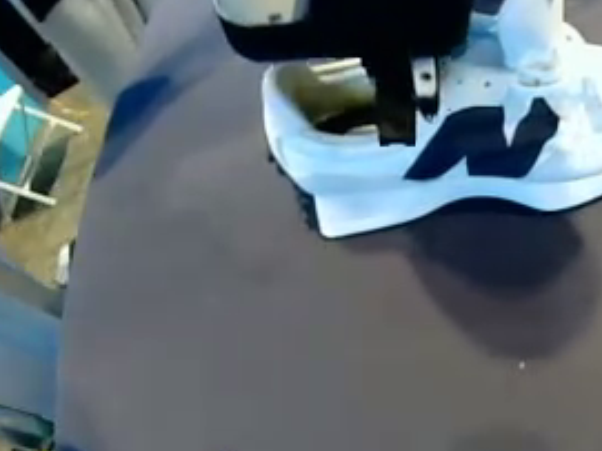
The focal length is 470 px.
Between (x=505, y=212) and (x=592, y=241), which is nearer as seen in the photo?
(x=592, y=241)

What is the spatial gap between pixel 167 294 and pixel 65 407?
0.151 metres

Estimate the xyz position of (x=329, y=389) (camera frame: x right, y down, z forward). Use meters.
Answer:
(0.016, 0.103, 0.283)

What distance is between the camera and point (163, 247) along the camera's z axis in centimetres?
40.2

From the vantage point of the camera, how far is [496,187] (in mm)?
284

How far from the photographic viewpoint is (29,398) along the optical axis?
66.3 centimetres

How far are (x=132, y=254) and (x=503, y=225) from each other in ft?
1.042

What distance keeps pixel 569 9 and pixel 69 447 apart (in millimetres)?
616

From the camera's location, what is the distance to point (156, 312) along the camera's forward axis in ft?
1.218

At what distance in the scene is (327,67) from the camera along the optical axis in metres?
0.292

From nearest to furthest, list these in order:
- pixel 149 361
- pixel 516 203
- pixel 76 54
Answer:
pixel 516 203, pixel 149 361, pixel 76 54

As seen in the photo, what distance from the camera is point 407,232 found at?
0.316 meters

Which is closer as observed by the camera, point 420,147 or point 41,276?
point 420,147

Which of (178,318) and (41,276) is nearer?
(178,318)

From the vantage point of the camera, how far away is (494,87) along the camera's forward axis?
233 mm

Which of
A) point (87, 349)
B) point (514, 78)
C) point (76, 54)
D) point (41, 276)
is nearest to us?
point (514, 78)

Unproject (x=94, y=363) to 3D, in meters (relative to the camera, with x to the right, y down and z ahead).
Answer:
(-0.190, 0.111, 0.377)

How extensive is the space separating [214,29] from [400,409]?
506mm

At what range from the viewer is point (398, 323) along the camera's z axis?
28.6 cm

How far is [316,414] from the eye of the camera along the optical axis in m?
0.278

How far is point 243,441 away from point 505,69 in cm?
28.1

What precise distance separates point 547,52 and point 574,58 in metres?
0.034

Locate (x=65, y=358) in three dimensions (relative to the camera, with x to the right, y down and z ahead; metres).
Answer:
(-0.231, 0.113, 0.395)
